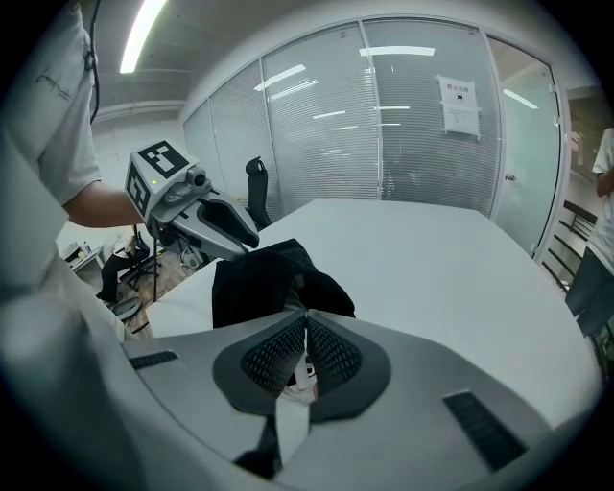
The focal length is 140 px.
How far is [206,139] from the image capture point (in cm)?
172.0

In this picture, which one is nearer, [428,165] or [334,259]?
[334,259]

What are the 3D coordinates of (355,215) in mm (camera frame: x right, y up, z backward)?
(196, 119, -603)

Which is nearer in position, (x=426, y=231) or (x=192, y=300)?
(x=192, y=300)

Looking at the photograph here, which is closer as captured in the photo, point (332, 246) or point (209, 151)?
point (332, 246)

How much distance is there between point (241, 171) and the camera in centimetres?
172.3

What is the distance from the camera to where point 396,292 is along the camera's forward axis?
0.235 metres

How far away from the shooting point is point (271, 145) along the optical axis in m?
1.391

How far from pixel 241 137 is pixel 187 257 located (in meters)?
1.664

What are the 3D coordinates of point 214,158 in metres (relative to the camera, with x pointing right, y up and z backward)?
(-1.475, 1.306, -1.832)

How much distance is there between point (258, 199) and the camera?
1.340 metres

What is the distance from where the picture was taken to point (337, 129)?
1.069 meters

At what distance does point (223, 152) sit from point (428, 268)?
248.1 cm

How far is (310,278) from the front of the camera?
0.469ft

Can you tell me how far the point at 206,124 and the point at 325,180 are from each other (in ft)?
7.026

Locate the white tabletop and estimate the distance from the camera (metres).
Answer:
(433, 258), 0.295 metres

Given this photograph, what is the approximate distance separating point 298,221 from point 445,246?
529 millimetres

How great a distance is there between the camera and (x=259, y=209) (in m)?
1.347
